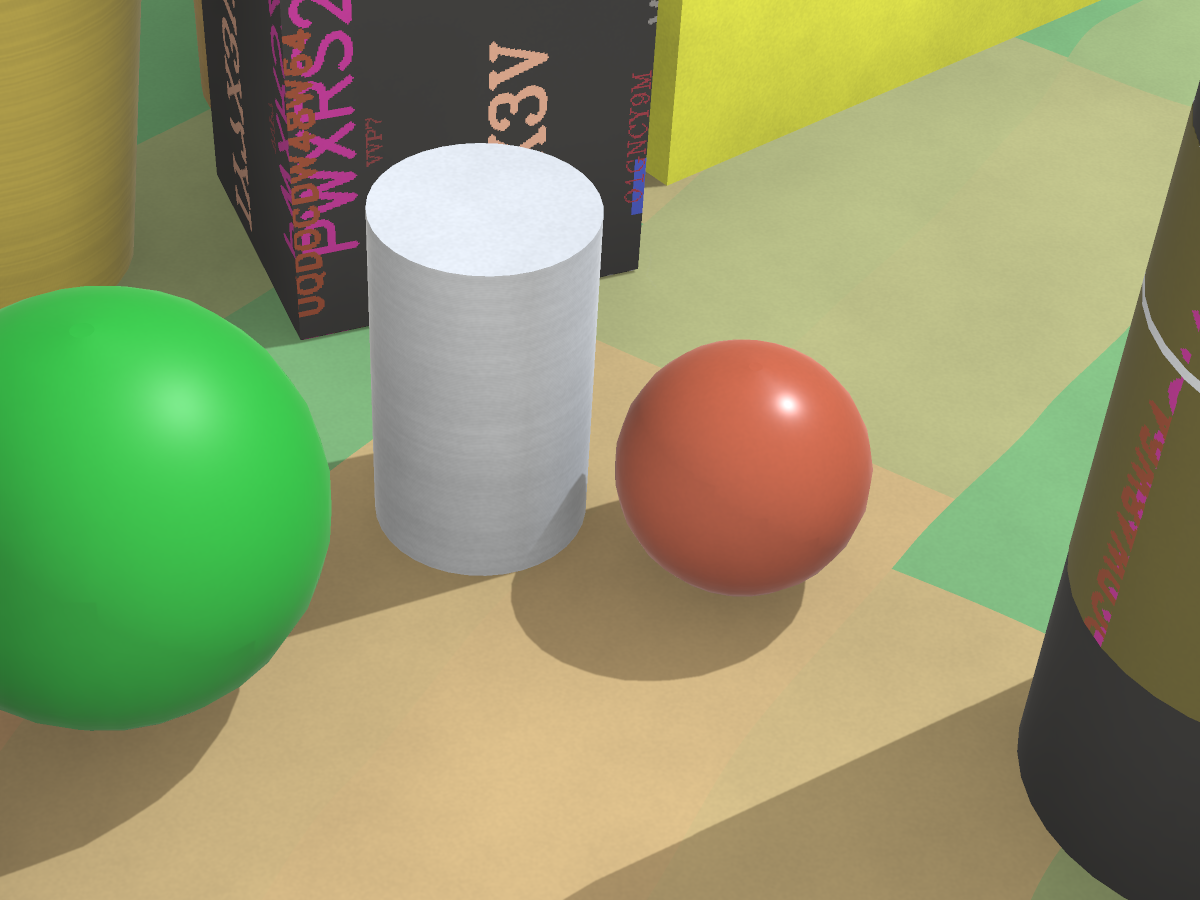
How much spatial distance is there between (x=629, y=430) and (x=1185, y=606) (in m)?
0.10

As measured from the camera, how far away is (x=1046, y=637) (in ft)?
1.00

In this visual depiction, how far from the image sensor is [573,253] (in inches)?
12.02

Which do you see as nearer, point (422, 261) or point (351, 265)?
point (422, 261)

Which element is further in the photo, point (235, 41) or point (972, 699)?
point (235, 41)

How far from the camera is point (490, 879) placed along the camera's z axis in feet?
0.96

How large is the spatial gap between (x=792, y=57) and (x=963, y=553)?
140 millimetres

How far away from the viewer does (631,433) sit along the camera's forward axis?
0.32 metres

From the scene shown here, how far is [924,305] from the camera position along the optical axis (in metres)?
0.41

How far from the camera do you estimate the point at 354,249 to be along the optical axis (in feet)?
1.24

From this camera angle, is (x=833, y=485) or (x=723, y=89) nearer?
(x=833, y=485)

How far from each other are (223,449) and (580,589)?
0.08 meters

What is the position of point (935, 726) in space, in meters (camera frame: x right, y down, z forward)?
(0.054, 0.044, 0.320)

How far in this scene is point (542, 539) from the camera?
34.0 centimetres

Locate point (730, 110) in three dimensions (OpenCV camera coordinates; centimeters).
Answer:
(2.9, -7.4, 43.6)

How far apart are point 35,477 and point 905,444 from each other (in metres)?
0.17

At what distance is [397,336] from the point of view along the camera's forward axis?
31.4 centimetres
